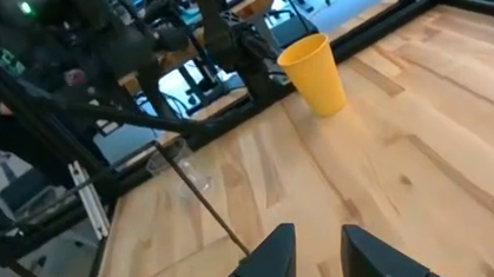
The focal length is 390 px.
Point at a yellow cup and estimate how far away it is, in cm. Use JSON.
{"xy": [311, 79], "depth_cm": 56.6}
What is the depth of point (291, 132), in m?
0.628
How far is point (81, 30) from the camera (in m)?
0.459
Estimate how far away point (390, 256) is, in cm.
8.5
